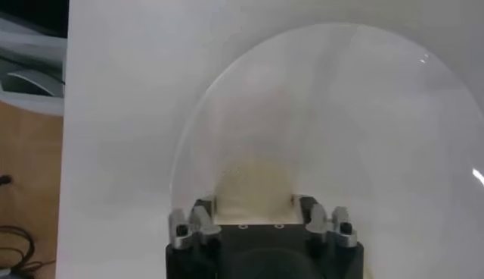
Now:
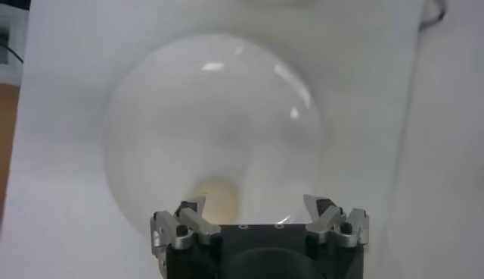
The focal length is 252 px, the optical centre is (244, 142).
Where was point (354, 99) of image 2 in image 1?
out of view
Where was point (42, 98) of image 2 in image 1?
[92, 148]
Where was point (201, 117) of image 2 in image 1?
[305, 155]
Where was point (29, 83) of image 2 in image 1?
[76, 130]
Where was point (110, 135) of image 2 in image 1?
[181, 192]
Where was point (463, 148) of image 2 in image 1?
out of view
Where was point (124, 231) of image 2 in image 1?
out of view
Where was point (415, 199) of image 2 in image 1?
out of view
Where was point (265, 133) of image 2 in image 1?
[401, 169]
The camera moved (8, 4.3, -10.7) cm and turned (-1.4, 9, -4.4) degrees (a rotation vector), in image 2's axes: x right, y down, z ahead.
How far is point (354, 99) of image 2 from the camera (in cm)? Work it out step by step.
Match in image 1: out of view, so can't triangulate
Depth by eye ≈ 39.4 cm
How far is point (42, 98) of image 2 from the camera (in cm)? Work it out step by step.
Match in image 1: (92, 148)
Lens distortion: small
Without the rotation = (92, 148) rotated by (1.4, -9, 4.4) degrees = (32, 127)
Parallax in y = 127 − 98 = 29 px
Pixels from centre = 127 − 142 = -15 px
Depth = (focal length × move down − pixels from centre × move ahead) ÷ parallax = (252 × 4.3 − (-15) × (-10.7)) ÷ 29 = (1083.6 − 160.5) ÷ 29 = 923.1 ÷ 29 = 31.8 cm
